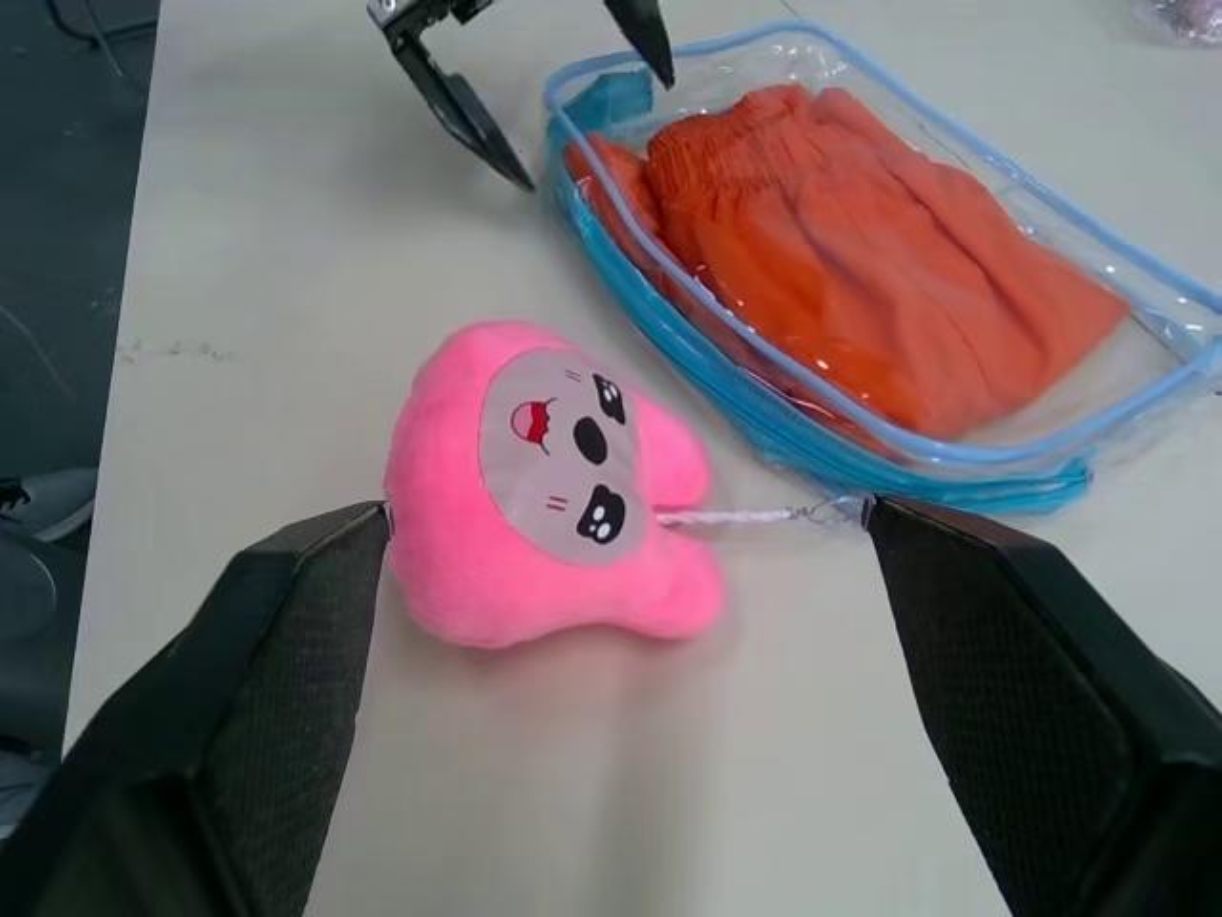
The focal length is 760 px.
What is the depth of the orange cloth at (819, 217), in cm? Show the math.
Actual size ~ 17.7 cm
Endpoints: (697, 117), (1036, 396)
Size in pixels = sqrt((1036 - 697)**2 + (396 - 117)**2) = 439 px
Distance from the camera = focal length * actual size / size in pixels = 760 * 17.7 / 439 = 30.6 cm
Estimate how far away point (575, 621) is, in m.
0.189
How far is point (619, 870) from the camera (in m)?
0.178
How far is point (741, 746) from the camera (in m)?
0.197
